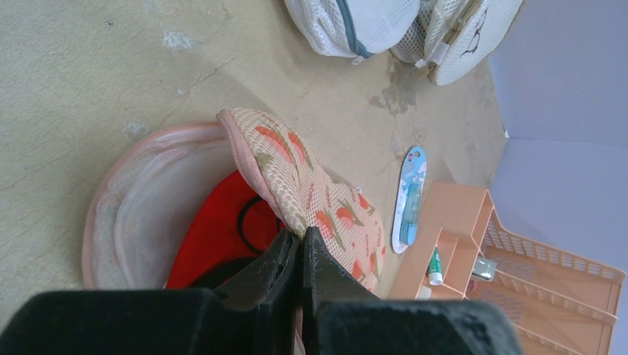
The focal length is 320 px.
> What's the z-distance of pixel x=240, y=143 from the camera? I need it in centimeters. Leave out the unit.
15.3
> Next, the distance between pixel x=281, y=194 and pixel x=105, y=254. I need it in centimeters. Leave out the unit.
13.8
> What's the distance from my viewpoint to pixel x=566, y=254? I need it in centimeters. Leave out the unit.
58.4
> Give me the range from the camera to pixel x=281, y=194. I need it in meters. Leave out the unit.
0.141
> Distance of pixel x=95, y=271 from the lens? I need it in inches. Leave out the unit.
7.6
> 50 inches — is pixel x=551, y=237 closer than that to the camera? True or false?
true
